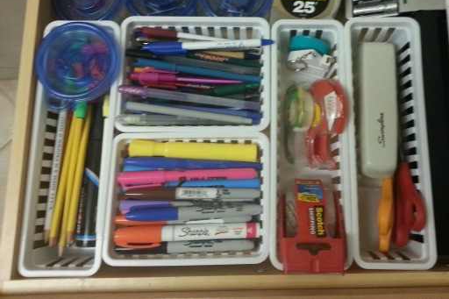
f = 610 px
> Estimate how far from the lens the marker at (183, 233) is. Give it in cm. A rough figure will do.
around 58cm
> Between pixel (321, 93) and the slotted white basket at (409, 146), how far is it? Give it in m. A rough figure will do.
around 0.11m
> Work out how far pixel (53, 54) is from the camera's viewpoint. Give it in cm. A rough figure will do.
around 61cm
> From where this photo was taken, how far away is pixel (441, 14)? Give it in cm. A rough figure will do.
around 64cm
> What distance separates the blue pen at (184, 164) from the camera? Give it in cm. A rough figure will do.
around 61cm
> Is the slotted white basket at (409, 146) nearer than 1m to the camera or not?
yes
